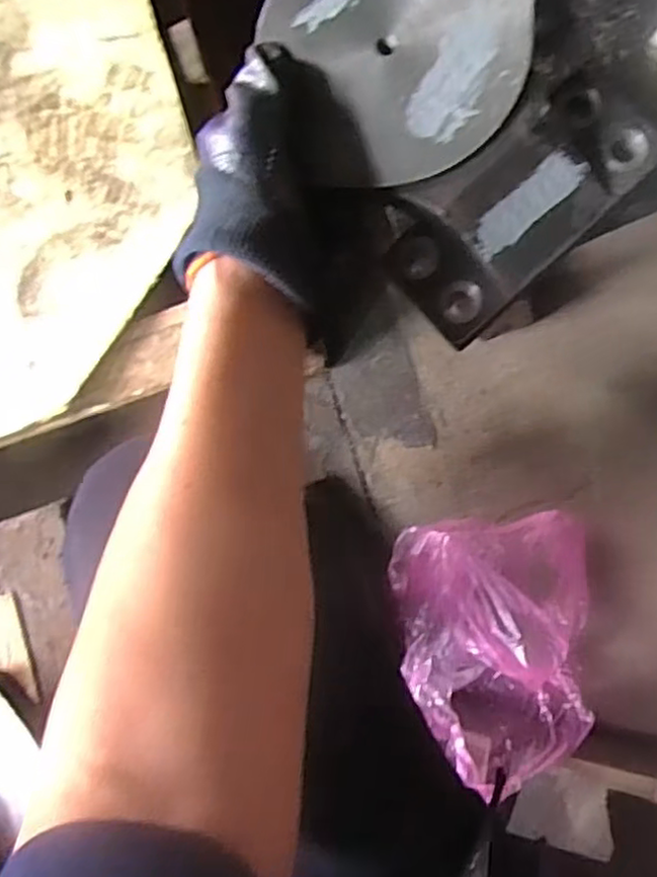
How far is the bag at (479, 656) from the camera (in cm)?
63.5
